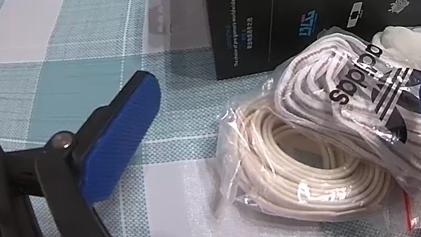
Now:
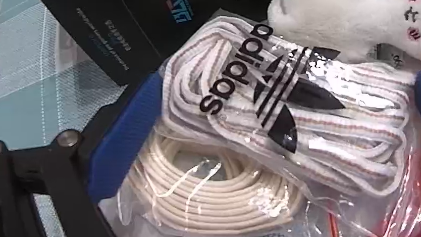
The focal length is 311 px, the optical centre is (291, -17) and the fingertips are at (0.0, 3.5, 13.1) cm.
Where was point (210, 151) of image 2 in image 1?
[310, 146]
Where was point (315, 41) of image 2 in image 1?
[414, 65]
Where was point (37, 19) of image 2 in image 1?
out of view
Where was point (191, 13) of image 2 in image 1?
[312, 30]
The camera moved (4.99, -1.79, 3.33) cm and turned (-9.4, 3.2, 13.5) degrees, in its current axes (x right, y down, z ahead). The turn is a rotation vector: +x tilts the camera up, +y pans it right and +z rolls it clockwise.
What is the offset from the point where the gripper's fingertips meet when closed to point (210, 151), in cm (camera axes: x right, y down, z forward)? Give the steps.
Match in image 1: (310, 146)
Lens distortion: too large to triangulate
Depth ≈ 10.3 cm
Right of the camera ≈ -3.1 cm
Down from the camera ≈ 6.4 cm
Offset = (right, down, depth) − fingertips = (-3.1, 6.4, 10.3) − (0.0, 3.5, 13.1) = (-3.1, 2.9, -2.8) cm
If I closed now, would that point be between the fingertips? no
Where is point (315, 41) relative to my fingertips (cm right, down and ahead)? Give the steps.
Match in image 1: (414, 65)
Lens distortion: too large to triangulate
Depth ≈ 12.2 cm
Right of the camera = (x − centre x) × depth ÷ focal length = (315 − 291) × 12.2 ÷ 311 = 0.9 cm
Down from the camera = (y − centre y) × depth ÷ focal length = (41 − (-17)) × 12.2 ÷ 311 = 2.3 cm
Offset = (right, down, depth) − fingertips = (0.9, 2.3, 12.2) − (0.0, 3.5, 13.1) = (0.9, -1.2, -0.9) cm
If I closed now, would that point be between the fingertips? maybe
